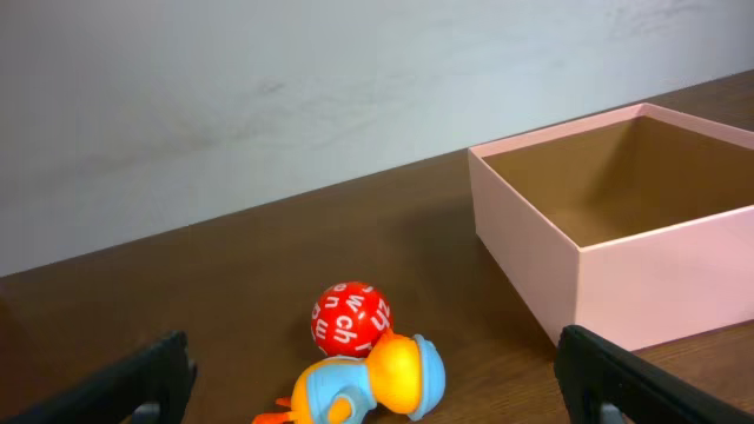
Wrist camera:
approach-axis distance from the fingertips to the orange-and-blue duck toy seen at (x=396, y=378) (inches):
4.0
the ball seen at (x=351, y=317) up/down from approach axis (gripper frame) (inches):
down by 4.9
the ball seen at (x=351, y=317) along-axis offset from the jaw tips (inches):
6.0
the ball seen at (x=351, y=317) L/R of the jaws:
left
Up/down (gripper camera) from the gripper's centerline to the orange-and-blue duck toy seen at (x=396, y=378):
down
